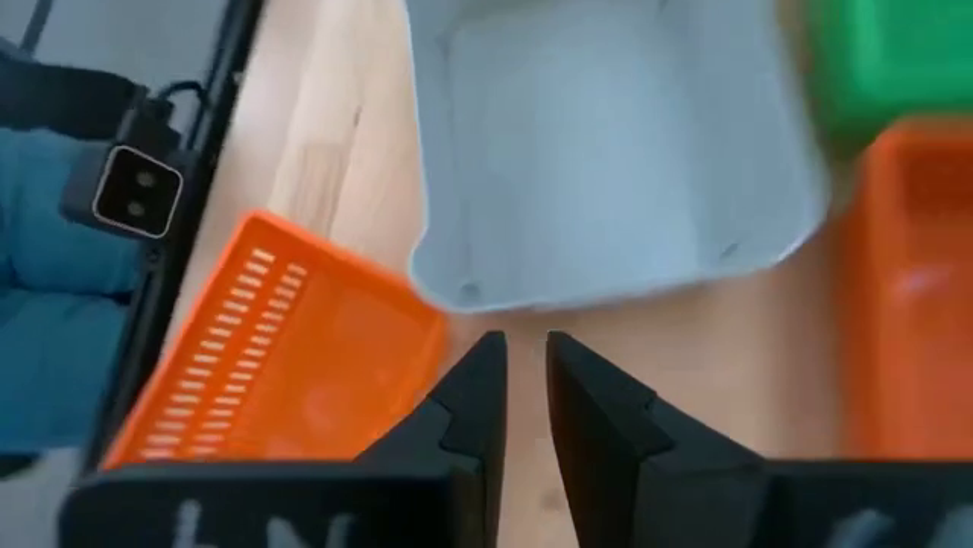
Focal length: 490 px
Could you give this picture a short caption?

A black gripper hovers over a wooden table with colourful plastic containers on it.

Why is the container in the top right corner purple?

The container in the top right corner is green, not purple.

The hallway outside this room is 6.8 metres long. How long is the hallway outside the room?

The hallway outside the room is 6.8 metres long.

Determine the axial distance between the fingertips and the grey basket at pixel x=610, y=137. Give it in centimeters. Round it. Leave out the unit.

16

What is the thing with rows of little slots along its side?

An orange plastic basket

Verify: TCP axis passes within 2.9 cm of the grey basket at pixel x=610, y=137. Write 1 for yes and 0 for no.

0

